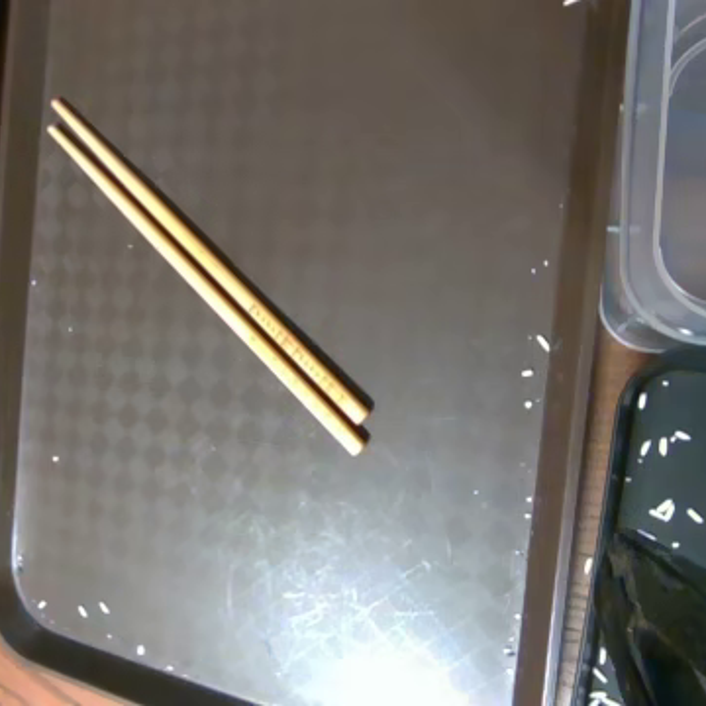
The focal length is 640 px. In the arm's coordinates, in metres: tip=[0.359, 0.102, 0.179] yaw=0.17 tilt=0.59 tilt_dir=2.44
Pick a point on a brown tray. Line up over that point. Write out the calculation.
Brown tray: pixel (369, 136)
Spot straight below the gripper: (452, 440)
Error right in the image ≈ -0.035 m
Error up in the image ≈ 0.131 m
Image right, in the arm's axes = (cos(yaw), sin(yaw)) = (cos(0.17), sin(0.17)) = (0.986, 0.169)
Image up, in the arm's axes = (-sin(yaw), cos(yaw)) = (-0.169, 0.986)
Move = error right · image right + error up · image up = -0.035 · (0.986, 0.169) + 0.131 · (-0.169, 0.986) = (-0.057, 0.123) m
Target = tip + move = (0.359, 0.102) + (-0.057, 0.123) = (0.302, 0.225) m
Length of the move = √((-0.057)² + 0.123²) = 0.136 m
Lined up before moving (within 0.02 m)? 0.136 ≥ 0.02, so no
